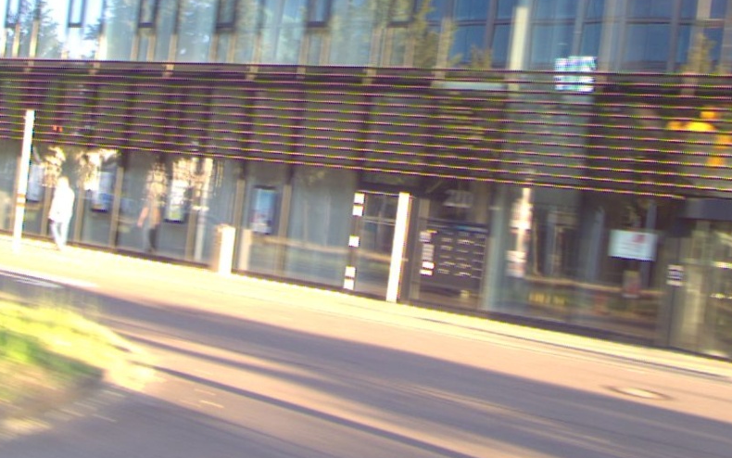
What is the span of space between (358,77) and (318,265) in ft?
14.5

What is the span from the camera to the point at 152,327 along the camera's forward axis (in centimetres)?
1222

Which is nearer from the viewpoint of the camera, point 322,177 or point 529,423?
point 529,423

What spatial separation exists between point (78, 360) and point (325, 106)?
14.5 meters

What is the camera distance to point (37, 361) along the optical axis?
752 centimetres

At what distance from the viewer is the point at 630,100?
18.6m

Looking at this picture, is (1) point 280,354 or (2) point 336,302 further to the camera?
(2) point 336,302

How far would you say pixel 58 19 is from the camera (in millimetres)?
25857

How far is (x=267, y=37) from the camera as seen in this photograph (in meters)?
22.6

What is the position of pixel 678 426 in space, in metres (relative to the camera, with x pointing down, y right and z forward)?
(1.99, 3.23, 9.96)

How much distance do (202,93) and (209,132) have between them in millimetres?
1779

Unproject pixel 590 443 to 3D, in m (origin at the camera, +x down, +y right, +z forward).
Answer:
(1.85, 1.99, 8.46)

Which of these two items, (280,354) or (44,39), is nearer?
(280,354)

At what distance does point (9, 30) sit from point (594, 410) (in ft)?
72.7

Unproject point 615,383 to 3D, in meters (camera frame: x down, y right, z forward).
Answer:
(1.97, 3.27, 12.57)

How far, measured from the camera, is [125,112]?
81.1 feet

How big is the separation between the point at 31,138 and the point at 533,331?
1543cm

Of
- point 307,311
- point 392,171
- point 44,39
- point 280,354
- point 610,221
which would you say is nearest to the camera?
point 280,354

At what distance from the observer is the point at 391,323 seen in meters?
16.3

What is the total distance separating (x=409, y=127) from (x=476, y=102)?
159 cm

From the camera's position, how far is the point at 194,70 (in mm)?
23282

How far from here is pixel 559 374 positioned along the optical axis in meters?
12.8

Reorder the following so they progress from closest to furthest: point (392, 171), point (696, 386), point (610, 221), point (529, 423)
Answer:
point (529, 423)
point (696, 386)
point (610, 221)
point (392, 171)
